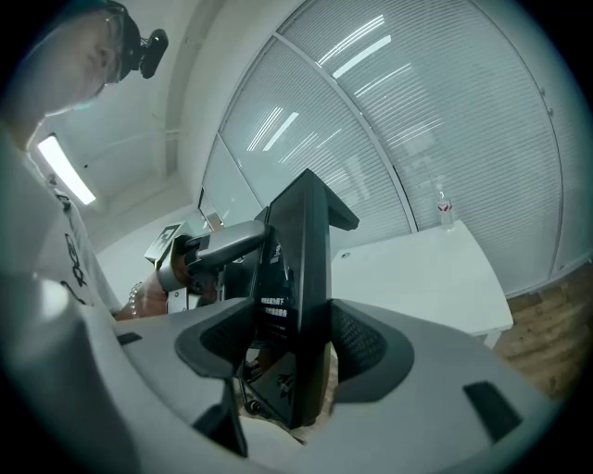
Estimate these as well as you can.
Q1. Pixel (246, 200) is how far from the camera? Round it.
A1. 1.5m.

Q2. Figure out the depth difference between pixel (182, 182) and the closer pixel (319, 152)
Round it.
A2. 1.8m.

Q3. Compare the depth of pixel (223, 214) and pixel (398, 189); which is closer to the camera?
A3. Pixel (398, 189).

Q4. Does pixel (178, 216) or pixel (246, 122) sit farther from the camera?
A4. Pixel (178, 216).

